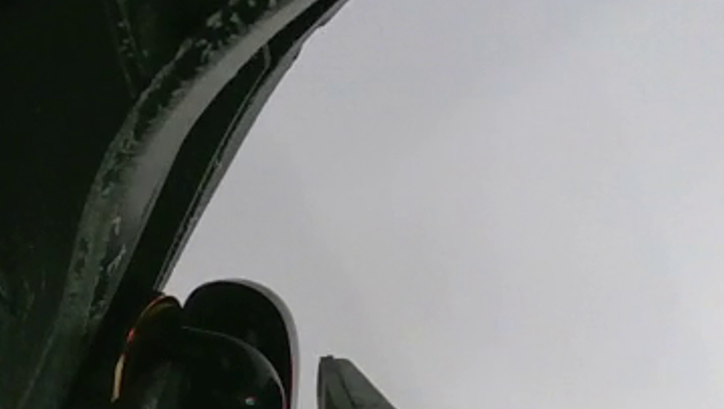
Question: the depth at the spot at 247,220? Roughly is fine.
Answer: about 26 inches

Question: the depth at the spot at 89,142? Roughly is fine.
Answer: about 4 inches

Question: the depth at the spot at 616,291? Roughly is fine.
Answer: about 26 inches

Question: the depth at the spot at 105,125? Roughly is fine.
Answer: about 4 inches

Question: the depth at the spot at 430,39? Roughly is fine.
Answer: about 27 inches

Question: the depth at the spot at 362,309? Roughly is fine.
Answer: about 26 inches

